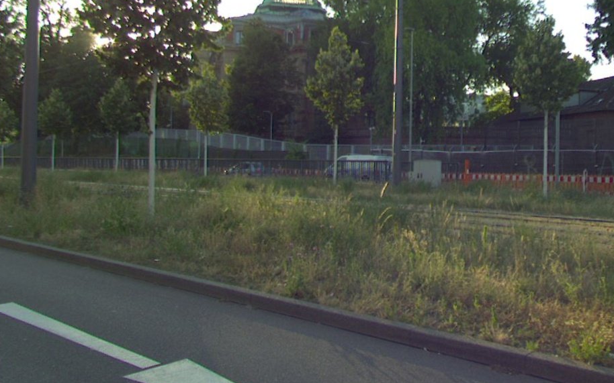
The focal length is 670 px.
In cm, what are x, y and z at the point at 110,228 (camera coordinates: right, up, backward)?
(-343, -62, -1234)

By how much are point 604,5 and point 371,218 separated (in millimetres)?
30386

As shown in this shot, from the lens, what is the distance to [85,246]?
34.7 feet

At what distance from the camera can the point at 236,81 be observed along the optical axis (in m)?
75.6

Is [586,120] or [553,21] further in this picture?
[586,120]

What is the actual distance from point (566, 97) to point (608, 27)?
77.6ft

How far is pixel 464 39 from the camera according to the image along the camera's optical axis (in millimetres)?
58424

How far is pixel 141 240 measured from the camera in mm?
10666

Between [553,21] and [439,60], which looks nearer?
[553,21]

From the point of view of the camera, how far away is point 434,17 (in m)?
55.2

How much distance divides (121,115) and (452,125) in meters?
28.3

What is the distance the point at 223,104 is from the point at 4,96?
1645 centimetres

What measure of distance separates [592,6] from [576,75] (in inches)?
787

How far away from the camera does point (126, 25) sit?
1178cm

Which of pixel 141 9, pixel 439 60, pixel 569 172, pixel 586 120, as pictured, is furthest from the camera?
pixel 586 120

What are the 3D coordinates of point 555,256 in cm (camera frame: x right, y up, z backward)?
(320, -81, -838)

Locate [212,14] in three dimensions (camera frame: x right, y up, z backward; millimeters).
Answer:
(-1778, 3320, -12926)

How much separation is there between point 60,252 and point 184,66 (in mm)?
4372

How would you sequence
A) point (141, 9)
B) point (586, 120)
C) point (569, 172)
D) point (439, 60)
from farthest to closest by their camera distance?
point (586, 120) → point (439, 60) → point (569, 172) → point (141, 9)

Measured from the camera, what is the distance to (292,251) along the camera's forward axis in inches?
347

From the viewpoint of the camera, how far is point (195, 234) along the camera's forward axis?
34.9ft

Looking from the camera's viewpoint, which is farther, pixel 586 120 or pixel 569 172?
pixel 586 120

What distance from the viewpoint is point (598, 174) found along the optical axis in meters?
31.2
